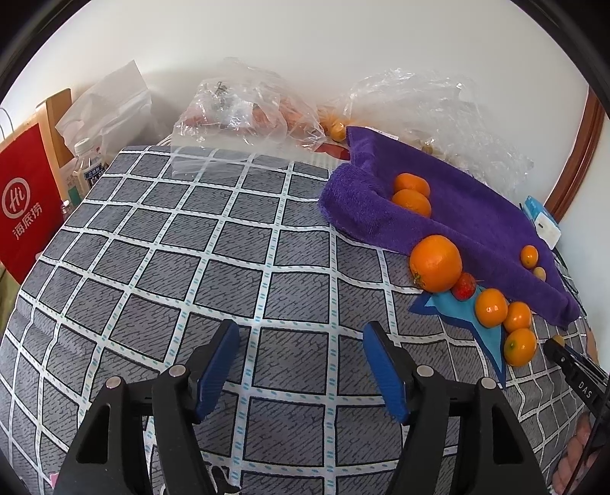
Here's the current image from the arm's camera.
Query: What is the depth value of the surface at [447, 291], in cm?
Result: 16.3
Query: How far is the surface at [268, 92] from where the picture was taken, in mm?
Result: 255
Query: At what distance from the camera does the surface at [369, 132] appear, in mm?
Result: 281
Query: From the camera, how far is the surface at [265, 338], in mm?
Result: 119
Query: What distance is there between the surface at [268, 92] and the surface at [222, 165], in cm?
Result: 14.8
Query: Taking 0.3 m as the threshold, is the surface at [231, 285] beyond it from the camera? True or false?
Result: false
